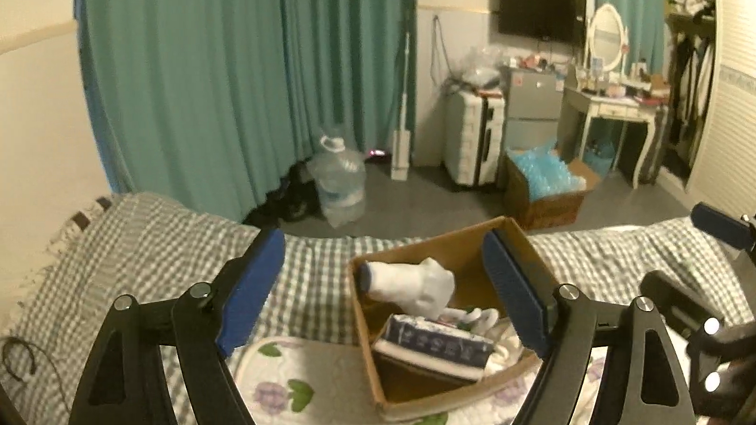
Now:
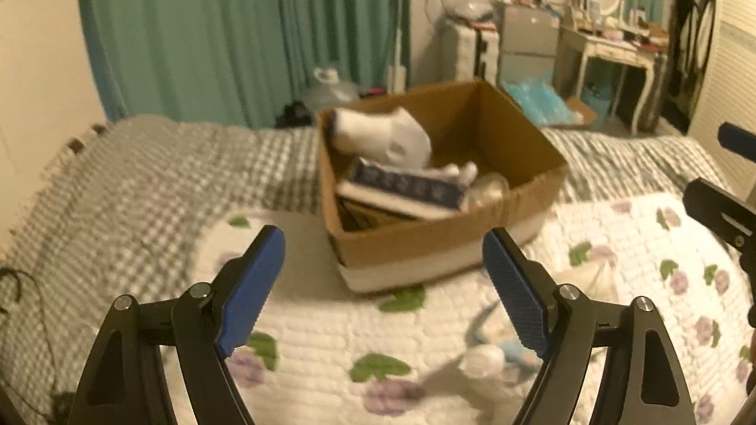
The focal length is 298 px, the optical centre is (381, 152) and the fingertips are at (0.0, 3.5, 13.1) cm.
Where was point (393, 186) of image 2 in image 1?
[426, 348]
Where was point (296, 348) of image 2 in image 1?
out of view
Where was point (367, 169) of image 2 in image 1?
[402, 330]
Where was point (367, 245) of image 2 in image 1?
[408, 408]
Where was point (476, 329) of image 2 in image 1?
out of view
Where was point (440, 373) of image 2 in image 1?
out of view
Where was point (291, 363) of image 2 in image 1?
out of view
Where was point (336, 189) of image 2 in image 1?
[373, 346]
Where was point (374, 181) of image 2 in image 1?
[409, 343]
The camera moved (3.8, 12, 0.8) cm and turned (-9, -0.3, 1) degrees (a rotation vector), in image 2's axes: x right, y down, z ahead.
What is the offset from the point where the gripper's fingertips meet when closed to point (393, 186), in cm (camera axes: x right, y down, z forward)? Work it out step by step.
Match in image 1: (426, 348)
Lens distortion: too large to triangulate
Depth: about 26.2 cm
Right of the camera = (x - centre x) * depth / focal length = (393 - 381) * 26.2 / 298 = 1.1 cm
Down from the camera = (y - centre y) * depth / focal length = (186 - 152) * 26.2 / 298 = 3.0 cm
Offset = (right, down, depth) - fingertips = (1.1, 3.0, 26.2) - (0.0, 3.5, 13.1) = (1.1, -0.5, 13.1) cm
Between the fingers? no
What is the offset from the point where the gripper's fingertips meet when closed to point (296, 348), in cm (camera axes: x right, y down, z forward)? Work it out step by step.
Match in image 1: out of view, so can't triangulate
Depth: about 21.9 cm
Right of the camera: about -7.7 cm
Down from the camera: about 17.7 cm
Offset = (right, down, depth) - fingertips = (-7.7, 17.7, 21.9) - (0.0, 3.5, 13.1) = (-7.7, 14.2, 8.8) cm
Between the fingers? no
